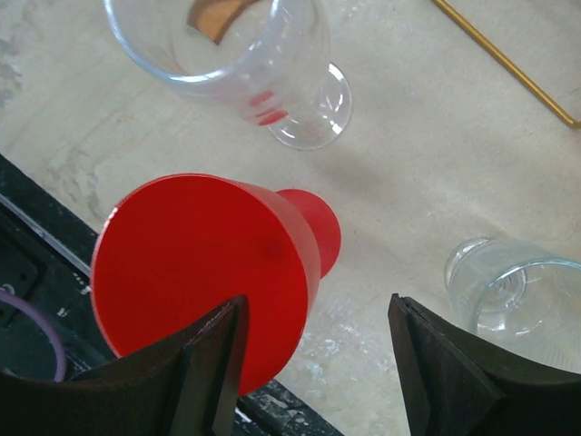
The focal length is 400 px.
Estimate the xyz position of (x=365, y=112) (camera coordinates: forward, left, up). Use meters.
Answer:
(0.285, -0.055, 0.077)

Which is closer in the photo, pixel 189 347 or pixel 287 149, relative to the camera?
pixel 189 347

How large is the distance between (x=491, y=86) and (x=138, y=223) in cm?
24.3

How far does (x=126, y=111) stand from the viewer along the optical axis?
329mm

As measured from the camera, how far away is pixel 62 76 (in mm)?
339

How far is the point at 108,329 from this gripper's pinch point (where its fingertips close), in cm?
8.1

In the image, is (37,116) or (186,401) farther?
(37,116)

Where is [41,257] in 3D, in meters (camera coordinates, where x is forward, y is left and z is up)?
(0.354, 0.213, -0.034)

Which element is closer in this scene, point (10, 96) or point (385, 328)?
point (385, 328)

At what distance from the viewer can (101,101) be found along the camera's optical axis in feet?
1.093

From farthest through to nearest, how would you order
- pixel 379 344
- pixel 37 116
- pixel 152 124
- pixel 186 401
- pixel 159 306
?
pixel 37 116
pixel 152 124
pixel 379 344
pixel 159 306
pixel 186 401

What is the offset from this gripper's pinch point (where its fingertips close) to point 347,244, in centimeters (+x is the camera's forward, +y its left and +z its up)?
(14.9, -3.2, 0.8)

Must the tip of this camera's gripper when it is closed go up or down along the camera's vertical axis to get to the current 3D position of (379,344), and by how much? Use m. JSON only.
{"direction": "down", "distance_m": 0.069}

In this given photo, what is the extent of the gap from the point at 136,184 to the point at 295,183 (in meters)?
0.133

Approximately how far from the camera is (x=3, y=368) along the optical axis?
369 mm

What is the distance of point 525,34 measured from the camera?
255mm

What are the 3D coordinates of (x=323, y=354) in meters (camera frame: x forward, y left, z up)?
(0.308, -0.027, -0.108)

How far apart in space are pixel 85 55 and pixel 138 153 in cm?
9.0

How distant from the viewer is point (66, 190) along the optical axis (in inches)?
13.69

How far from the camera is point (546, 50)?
0.253 m

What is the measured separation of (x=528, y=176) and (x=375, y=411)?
0.693 feet

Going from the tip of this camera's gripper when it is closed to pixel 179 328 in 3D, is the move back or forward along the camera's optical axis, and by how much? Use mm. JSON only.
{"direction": "forward", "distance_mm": 28}

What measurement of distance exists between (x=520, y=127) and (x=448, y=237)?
91 mm

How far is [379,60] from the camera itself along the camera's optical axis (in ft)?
0.917

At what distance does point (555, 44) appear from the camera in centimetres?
25.1

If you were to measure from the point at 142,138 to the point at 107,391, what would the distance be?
0.305m

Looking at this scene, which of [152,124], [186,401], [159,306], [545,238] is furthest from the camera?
[152,124]
